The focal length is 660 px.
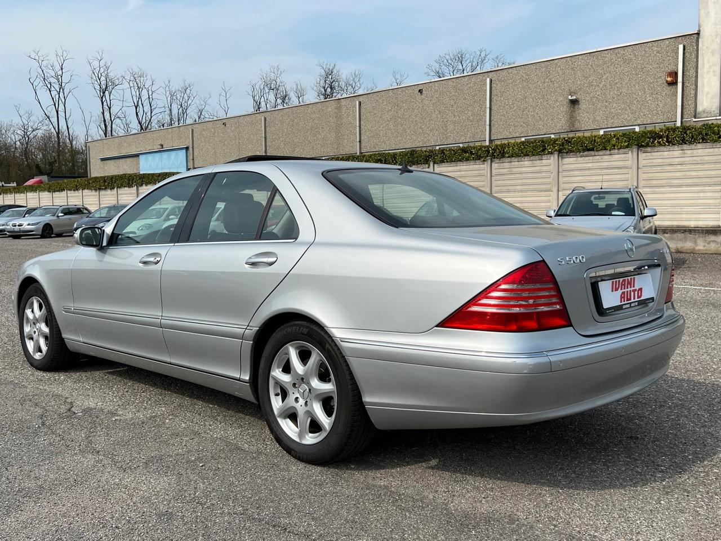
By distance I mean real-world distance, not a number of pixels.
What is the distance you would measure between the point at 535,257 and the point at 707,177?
14791mm

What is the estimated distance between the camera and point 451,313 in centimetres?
278

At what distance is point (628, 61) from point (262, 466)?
68.7 feet

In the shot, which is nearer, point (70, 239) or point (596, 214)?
point (596, 214)

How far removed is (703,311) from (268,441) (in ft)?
19.1

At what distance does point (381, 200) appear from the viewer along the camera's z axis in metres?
3.49

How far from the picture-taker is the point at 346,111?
29219 mm

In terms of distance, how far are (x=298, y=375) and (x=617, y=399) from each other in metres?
1.50

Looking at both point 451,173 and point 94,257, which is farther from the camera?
point 451,173

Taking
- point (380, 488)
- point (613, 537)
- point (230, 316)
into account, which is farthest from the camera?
point (230, 316)

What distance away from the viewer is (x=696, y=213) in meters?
15.7

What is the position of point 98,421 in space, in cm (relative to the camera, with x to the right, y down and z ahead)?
(-157, 90, 398)

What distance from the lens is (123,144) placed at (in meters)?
44.0

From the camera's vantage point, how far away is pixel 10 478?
3.17 m

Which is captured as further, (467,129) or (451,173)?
(467,129)

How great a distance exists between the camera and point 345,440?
3.12 m

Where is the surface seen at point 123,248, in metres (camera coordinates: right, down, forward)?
(-1.58, -0.14, 4.42)

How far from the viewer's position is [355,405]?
3.07 meters

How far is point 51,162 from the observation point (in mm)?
62875

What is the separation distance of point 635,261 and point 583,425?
1.13 metres

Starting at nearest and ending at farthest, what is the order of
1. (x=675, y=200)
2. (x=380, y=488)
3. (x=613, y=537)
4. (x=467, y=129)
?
(x=613, y=537) < (x=380, y=488) < (x=675, y=200) < (x=467, y=129)

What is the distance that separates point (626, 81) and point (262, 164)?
1995cm

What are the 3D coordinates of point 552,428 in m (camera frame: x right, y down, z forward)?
(1.09, 0.90, 3.78)
